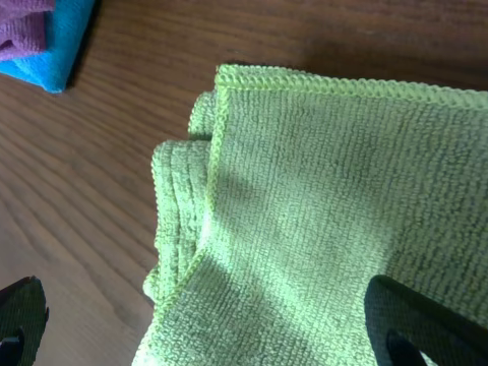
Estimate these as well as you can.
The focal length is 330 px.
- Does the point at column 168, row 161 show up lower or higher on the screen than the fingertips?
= higher
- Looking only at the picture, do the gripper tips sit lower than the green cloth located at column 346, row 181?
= yes
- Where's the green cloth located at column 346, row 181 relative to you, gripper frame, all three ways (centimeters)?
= right: 5.0; up: 2.5; forward: 3.0
